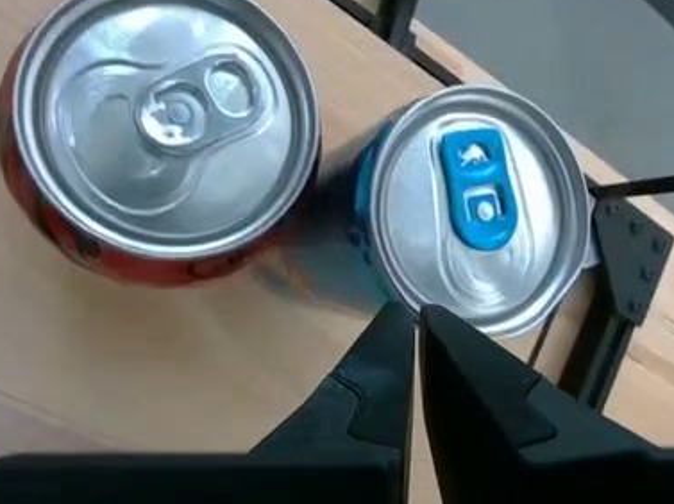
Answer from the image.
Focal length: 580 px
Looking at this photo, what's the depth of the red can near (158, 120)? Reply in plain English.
Its depth is about 0.106 m.
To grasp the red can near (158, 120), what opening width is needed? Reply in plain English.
About 0.055 m, judging by the image.
